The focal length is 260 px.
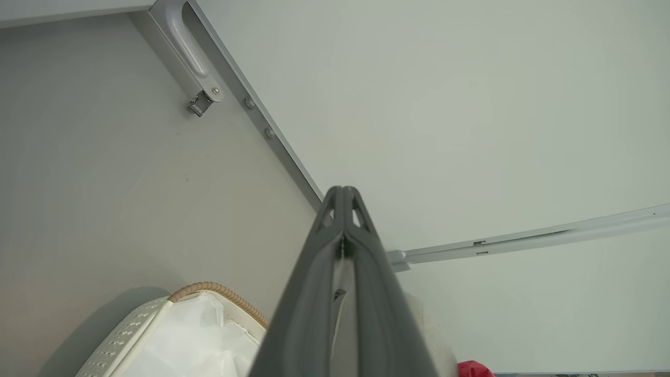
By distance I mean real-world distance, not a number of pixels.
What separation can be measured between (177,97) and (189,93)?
0.098 ft

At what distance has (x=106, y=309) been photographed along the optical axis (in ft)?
1.110

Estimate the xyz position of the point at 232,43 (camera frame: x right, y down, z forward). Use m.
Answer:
(-0.261, -0.343, 0.634)

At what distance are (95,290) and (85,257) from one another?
0.048 m

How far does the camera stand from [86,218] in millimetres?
345

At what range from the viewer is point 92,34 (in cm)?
37.4

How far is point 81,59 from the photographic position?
357 mm

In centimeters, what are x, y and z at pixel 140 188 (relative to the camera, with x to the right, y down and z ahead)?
(-32.7, 1.4, 41.6)

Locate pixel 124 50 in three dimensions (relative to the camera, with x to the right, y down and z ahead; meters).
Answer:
(-0.360, -0.220, 0.415)

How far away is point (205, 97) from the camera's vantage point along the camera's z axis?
541 millimetres

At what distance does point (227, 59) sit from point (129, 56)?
23.0cm

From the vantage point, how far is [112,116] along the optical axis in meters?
0.391

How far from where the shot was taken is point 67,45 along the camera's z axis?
1.121ft

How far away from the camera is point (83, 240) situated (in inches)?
13.23

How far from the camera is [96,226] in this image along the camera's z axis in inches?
13.91
